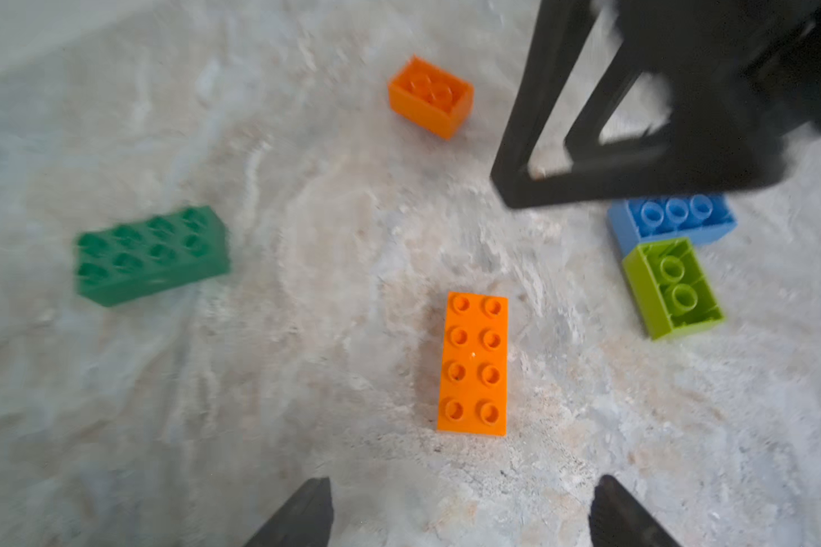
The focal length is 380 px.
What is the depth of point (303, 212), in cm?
22.7
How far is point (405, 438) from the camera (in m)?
0.182
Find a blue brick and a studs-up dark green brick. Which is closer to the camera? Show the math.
Blue brick: pixel (647, 219), depth ≈ 22.5 cm
Studs-up dark green brick: pixel (137, 259), depth ≈ 18.8 cm
Depths: 18.8 < 22.5
Closer: studs-up dark green brick
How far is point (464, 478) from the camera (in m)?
0.177
